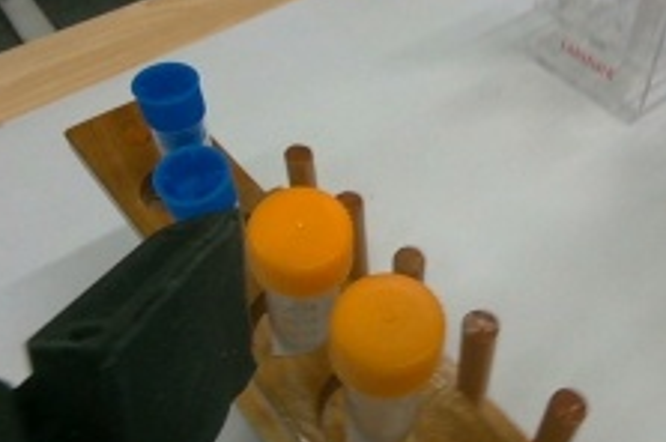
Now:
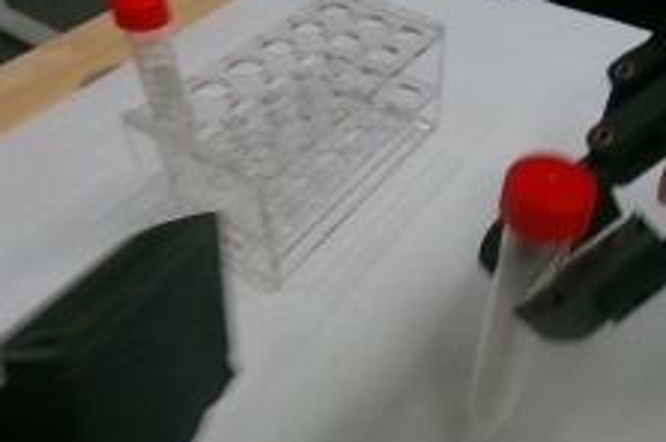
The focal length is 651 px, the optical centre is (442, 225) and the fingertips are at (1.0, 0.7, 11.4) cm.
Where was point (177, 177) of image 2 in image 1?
[566, 4]
